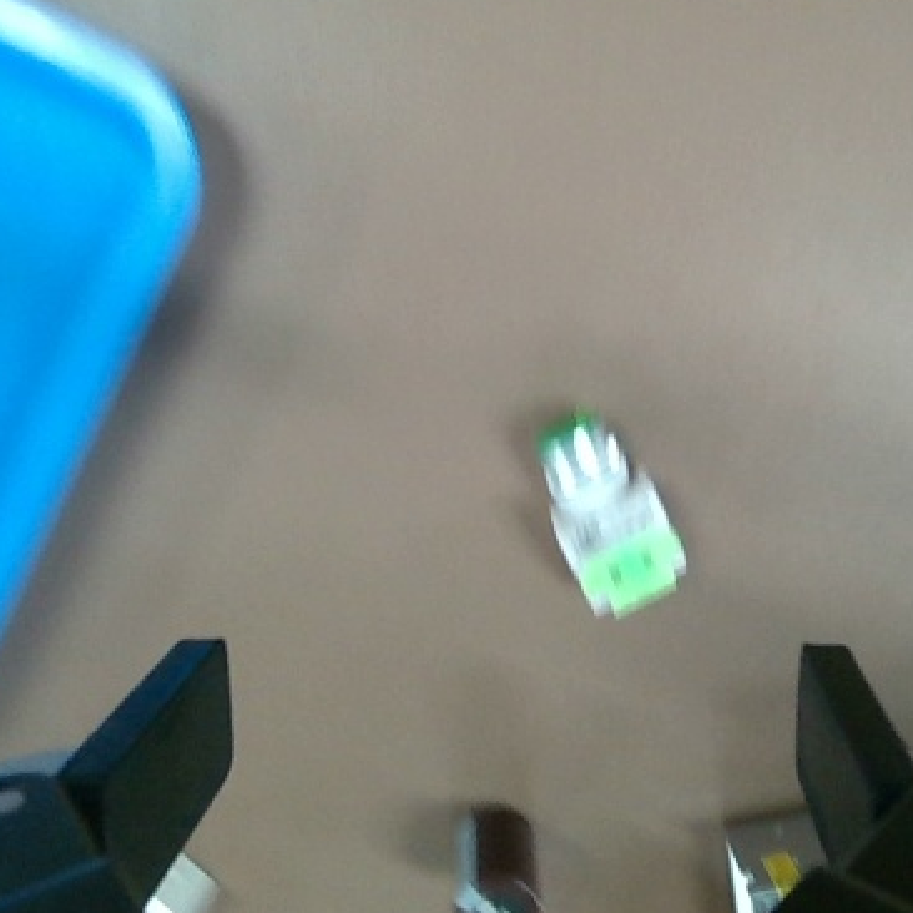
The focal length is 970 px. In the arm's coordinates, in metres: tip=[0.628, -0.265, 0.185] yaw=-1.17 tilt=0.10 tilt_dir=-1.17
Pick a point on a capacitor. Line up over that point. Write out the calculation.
Capacitor: pixel (497, 859)
Going straight down, the gripper lands at: (494, 460)
Offset right in the image ≈ -0.003 m
Offset up in the image ≈ -0.138 m
Image right, in the arm's axes = (cos(yaw), sin(yaw)) = (cos(-1.17), sin(-1.17)) = (0.390, -0.921)
Image up, in the arm's axes = (-sin(yaw), cos(yaw)) = (0.921, 0.390)
Move = offset right · image right + offset up · image up = -0.003 · (0.390, -0.921) + (-0.138) · (0.921, 0.390) = (-0.128, -0.051) m
New position = tip + move = (0.628, -0.265) + (-0.128, -0.051) = (0.500, -0.316) m
Distance to move = √((-0.128)² + (-0.051)²) = 0.138 m
Lined up before moving (within 0.02 m)? 0.138 ≥ 0.02, so no
